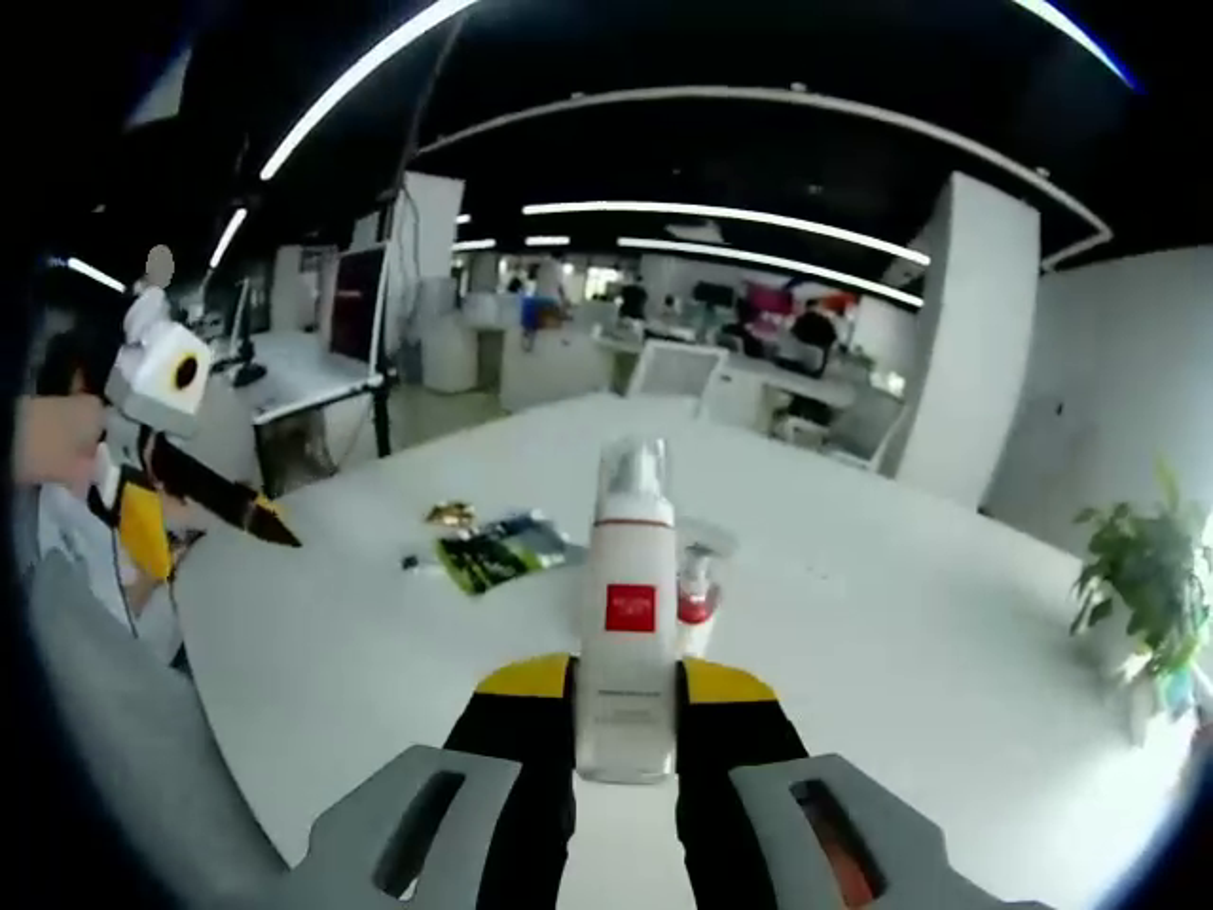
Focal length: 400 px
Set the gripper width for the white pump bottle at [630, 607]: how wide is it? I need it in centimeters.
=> 2.6cm
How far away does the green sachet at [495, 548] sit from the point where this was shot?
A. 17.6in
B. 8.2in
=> A
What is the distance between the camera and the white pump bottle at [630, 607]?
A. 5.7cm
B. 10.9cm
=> B
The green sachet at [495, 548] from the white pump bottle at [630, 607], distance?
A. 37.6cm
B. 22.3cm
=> A
